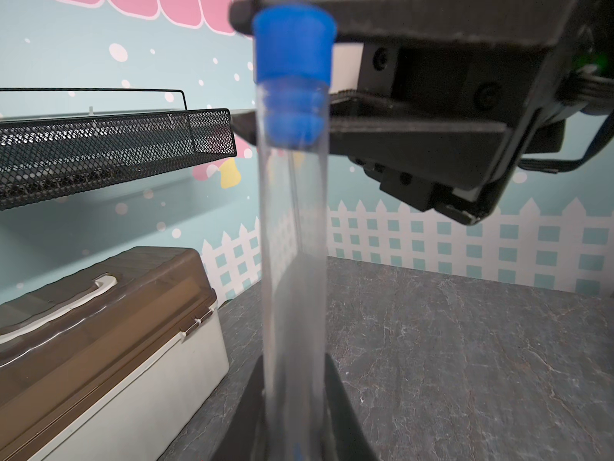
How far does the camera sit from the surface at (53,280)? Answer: 16.5 in
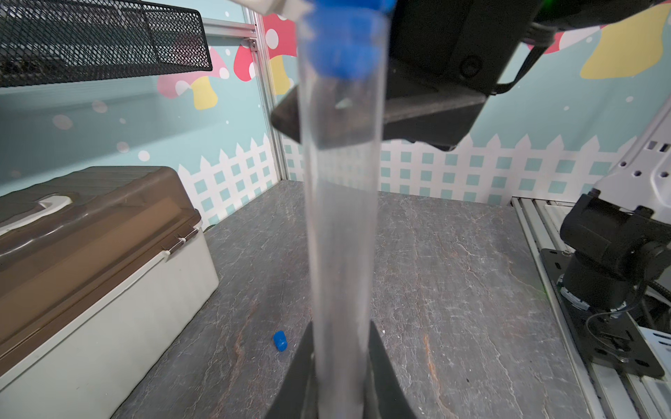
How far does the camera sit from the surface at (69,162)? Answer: 15.8 in
